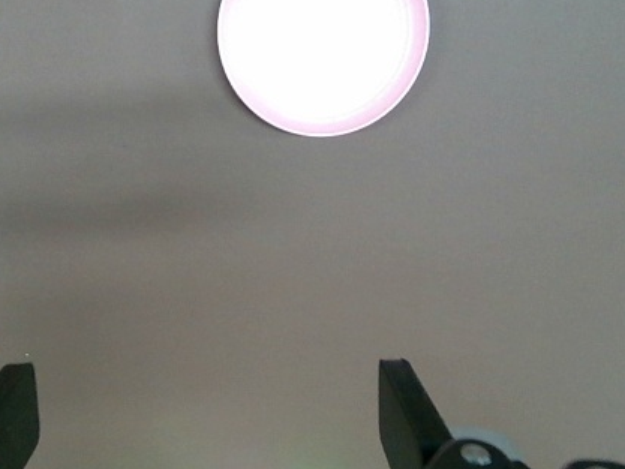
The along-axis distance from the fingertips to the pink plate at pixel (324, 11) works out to 40.4 cm.
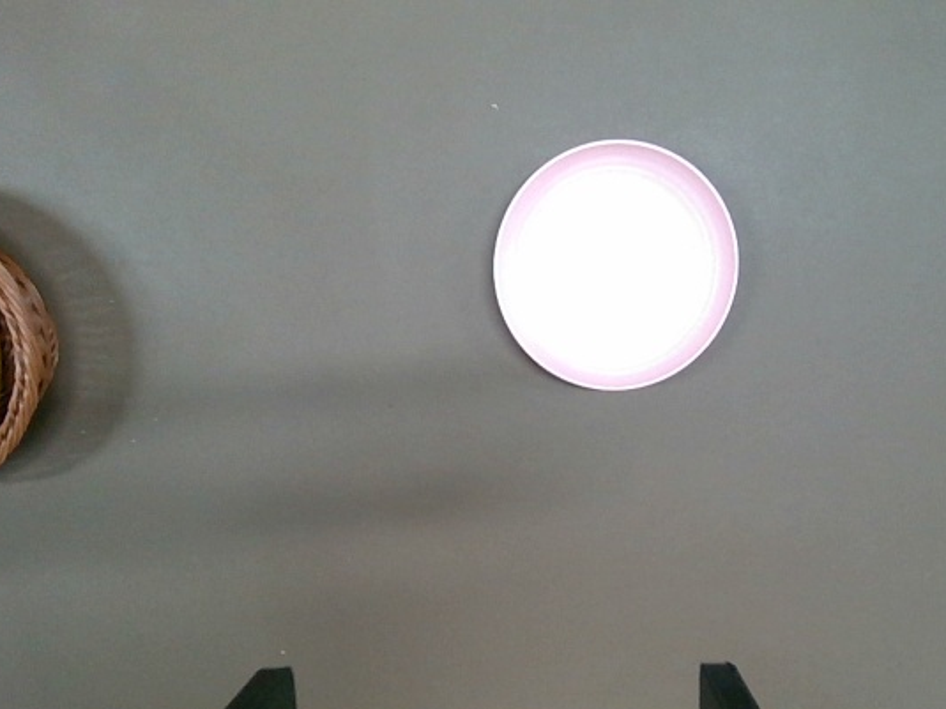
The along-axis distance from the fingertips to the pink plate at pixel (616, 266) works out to 41.9 cm.
